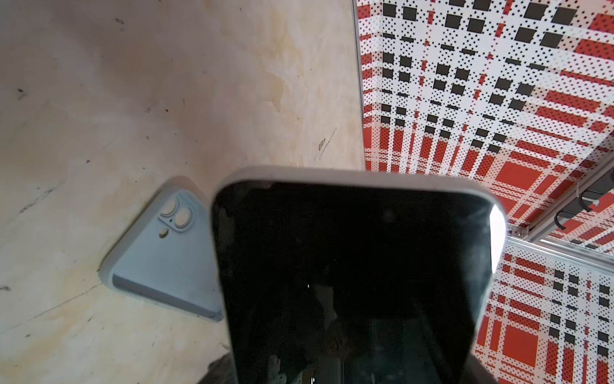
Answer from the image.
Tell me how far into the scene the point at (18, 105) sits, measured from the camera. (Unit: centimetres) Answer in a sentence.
The point at (18, 105) appears at a camera distance of 14.3 centimetres.
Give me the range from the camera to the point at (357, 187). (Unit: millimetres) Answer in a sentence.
Relative to the camera, the point at (357, 187) sits at a depth of 61 millimetres.
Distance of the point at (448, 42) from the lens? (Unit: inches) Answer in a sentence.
From the viewpoint of this photo, the point at (448, 42) is 17.3 inches away.
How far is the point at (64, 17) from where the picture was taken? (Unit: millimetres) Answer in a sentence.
Measured from the camera, the point at (64, 17) is 148 millimetres away.
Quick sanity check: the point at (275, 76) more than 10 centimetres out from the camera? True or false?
True
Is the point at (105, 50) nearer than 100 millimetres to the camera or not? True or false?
False
